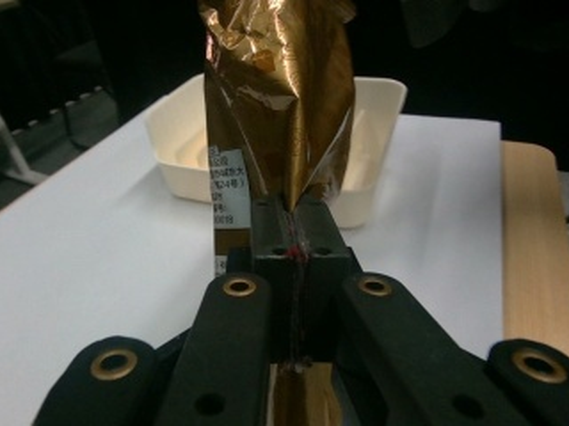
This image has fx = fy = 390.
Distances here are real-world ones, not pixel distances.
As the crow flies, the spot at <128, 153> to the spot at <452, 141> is 40.7 centimetres.
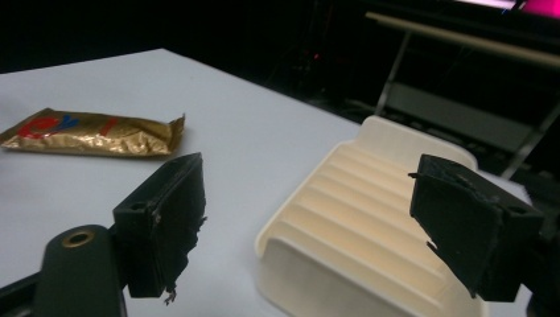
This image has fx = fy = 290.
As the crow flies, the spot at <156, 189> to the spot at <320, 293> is 14.7 centimetres.
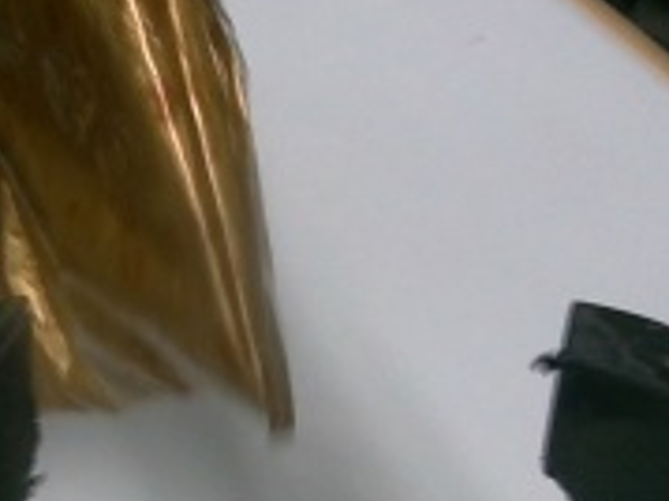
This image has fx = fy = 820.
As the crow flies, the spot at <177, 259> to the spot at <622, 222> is 36.3 centimetres.
